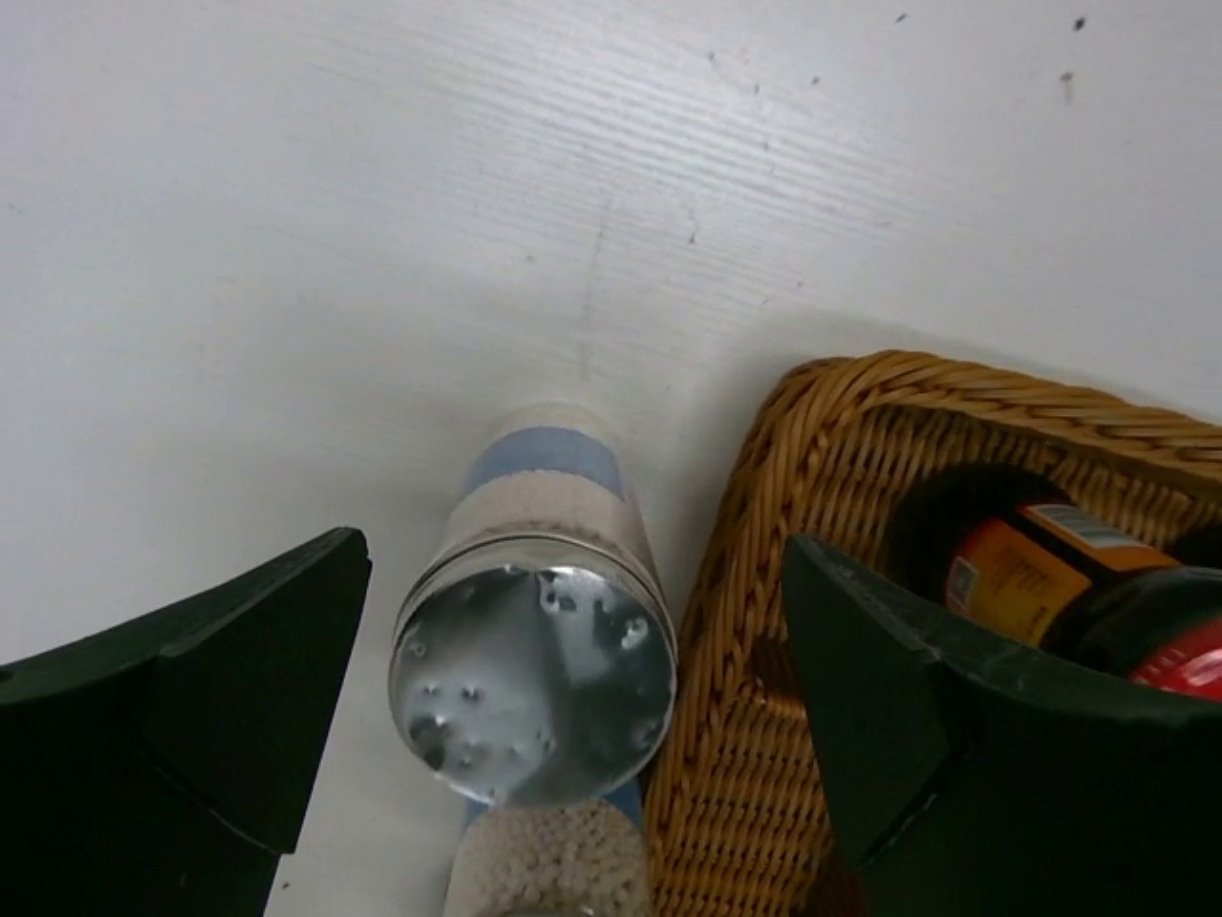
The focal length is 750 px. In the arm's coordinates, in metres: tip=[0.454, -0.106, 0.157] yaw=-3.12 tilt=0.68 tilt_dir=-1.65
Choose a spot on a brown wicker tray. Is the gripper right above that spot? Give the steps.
Brown wicker tray: at (863, 453)
Going straight down, the gripper lands at: (569, 550)
Offset right in the image ~ 0.117 m
Offset up in the image ~ -0.009 m (measured parallel to the ground, though from here the point appears above the landing spot)
Image right, in the arm's axes = (cos(yaw), sin(yaw)) = (cos(-3.12), sin(-3.12)) = (-1.000, -0.022)
Image up, in the arm's axes = (-sin(yaw), cos(yaw)) = (0.022, -1.000)
Move = offset right * image right + offset up * image up = 0.117 * (-1.000, -0.022) + (-0.009) * (0.022, -1.000) = (-0.117, 0.006) m
Target = tip + move = (0.454, -0.106) + (-0.117, 0.006) = (0.337, -0.100) m
Length of the move = sqrt((-0.117)**2 + 0.006**2) = 0.117 m
Lined up (within 0.02 m)? 0.117 >= 0.02, so no
